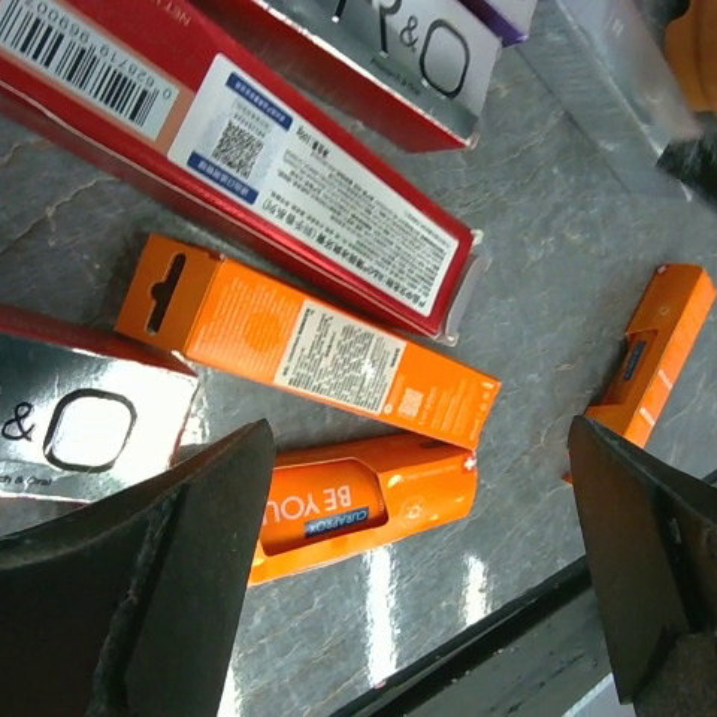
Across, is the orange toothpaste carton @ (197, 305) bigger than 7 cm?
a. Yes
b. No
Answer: b. No
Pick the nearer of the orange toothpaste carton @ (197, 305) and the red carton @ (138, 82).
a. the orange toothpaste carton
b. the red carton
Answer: b. the red carton
